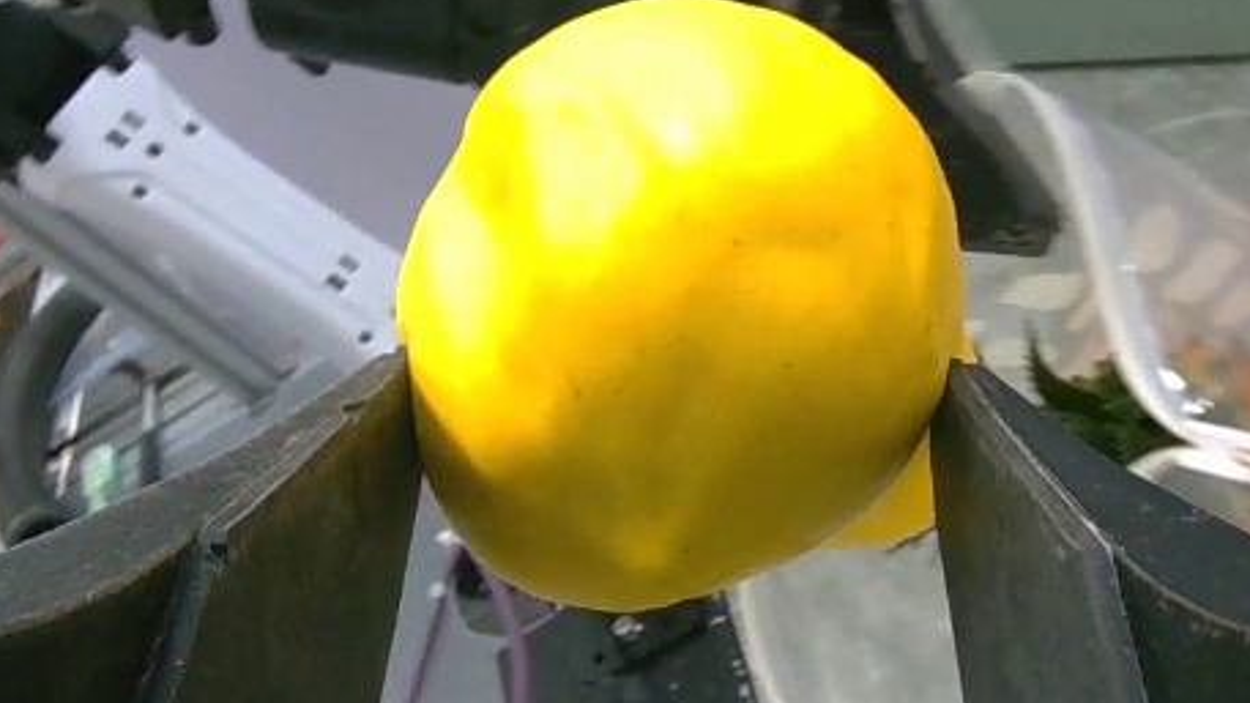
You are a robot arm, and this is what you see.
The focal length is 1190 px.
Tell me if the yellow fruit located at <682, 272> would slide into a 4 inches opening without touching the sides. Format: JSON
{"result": true}
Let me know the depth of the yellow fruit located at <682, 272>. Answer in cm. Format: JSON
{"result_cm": 11.4}
